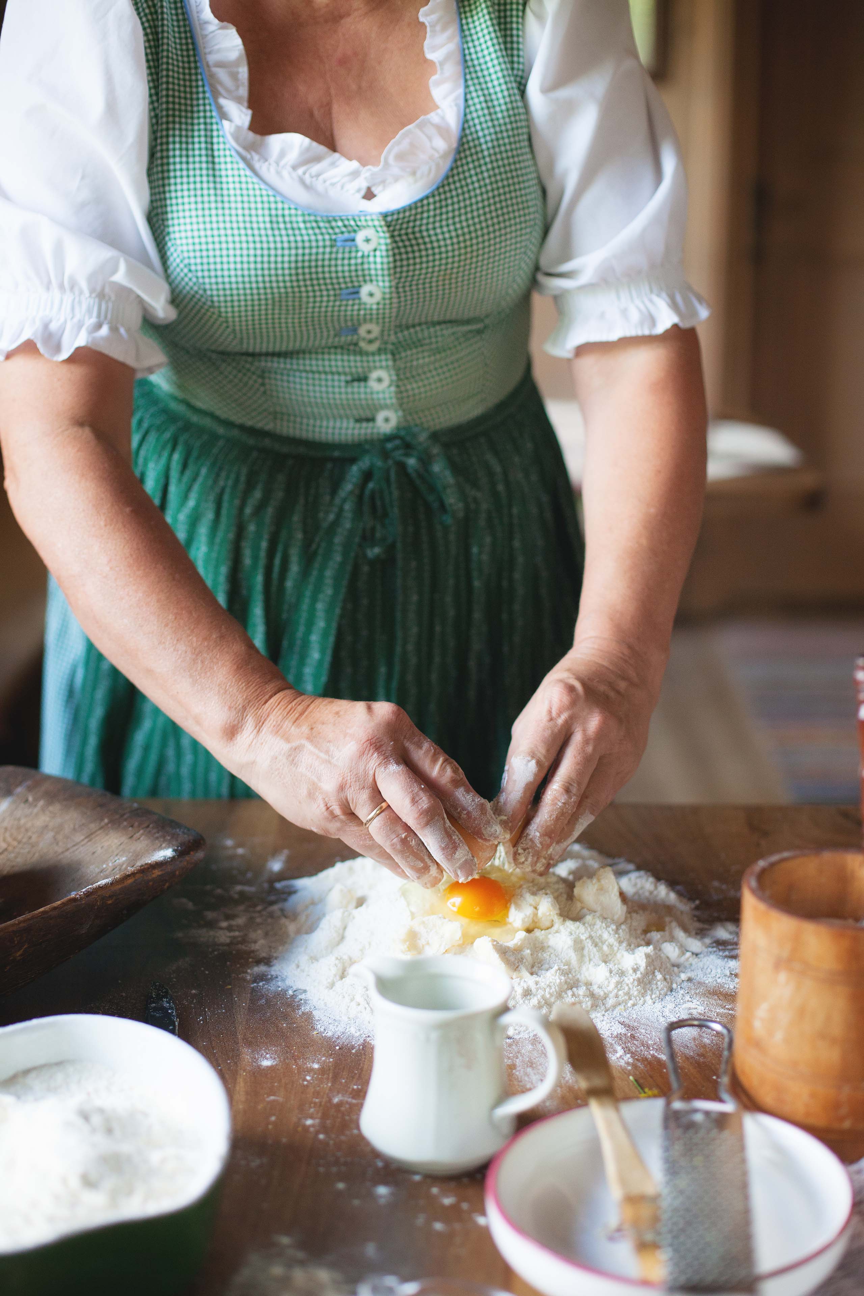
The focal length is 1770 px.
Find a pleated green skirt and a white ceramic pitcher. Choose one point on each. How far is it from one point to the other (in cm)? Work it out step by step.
Pleated green skirt: pixel (345, 583), depth ≈ 152.0 cm
White ceramic pitcher: pixel (444, 1063), depth ≈ 101.6 cm
Gap in the image plane ≈ 30.4 cm
Depth gap = 152.0 − 101.6 = 50.4 cm
Total distance = √(gap in the image plane² + depth gap²) = √(30.4² + 50.4²) = 58.9 cm
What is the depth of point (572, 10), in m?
1.375
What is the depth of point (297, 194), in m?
1.354
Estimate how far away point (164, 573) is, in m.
1.277
